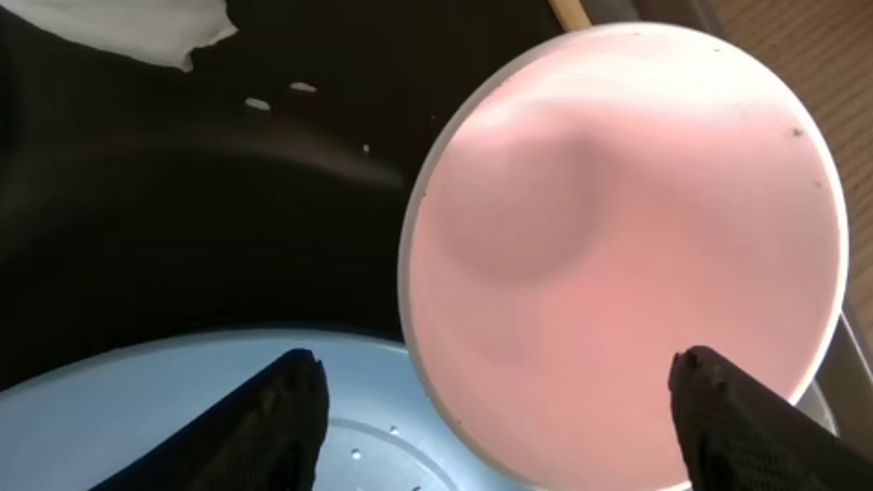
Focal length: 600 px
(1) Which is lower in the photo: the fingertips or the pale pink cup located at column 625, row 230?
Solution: the fingertips
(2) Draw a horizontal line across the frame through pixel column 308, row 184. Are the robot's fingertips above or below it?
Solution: below
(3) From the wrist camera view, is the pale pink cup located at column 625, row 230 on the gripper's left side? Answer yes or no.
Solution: no
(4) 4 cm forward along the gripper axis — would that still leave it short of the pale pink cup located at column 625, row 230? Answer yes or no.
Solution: yes
